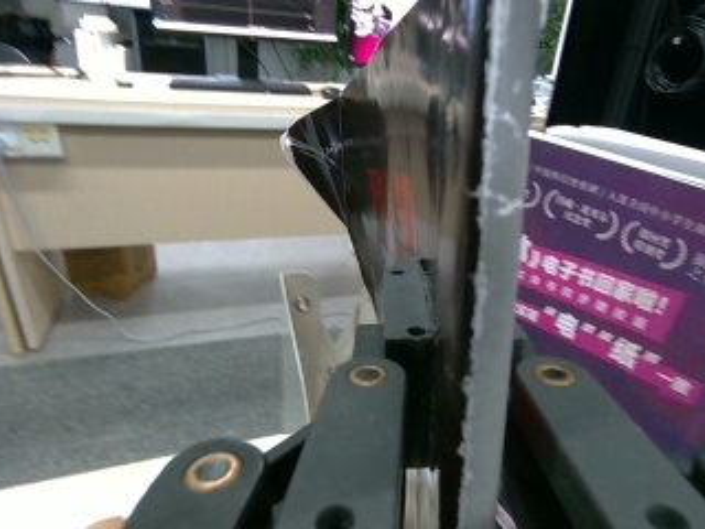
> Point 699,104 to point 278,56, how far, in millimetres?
I get 1406 mm.
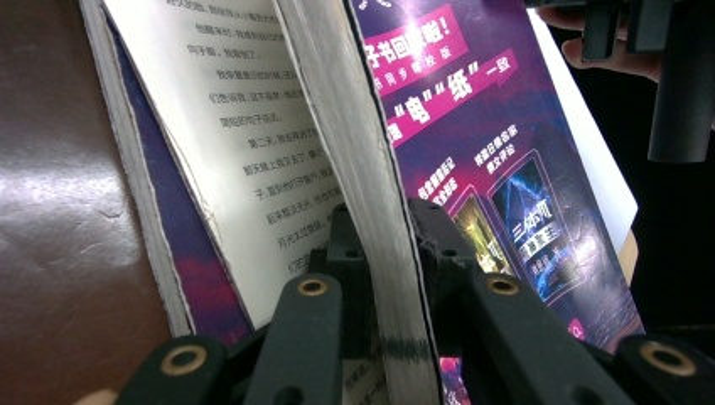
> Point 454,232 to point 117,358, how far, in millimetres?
I get 78 mm.
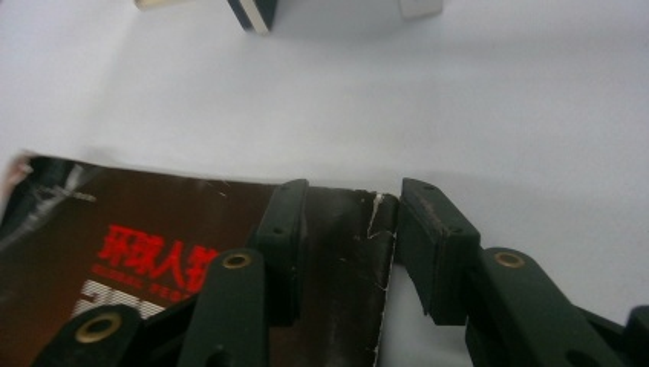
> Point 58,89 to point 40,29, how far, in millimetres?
I get 111 mm.
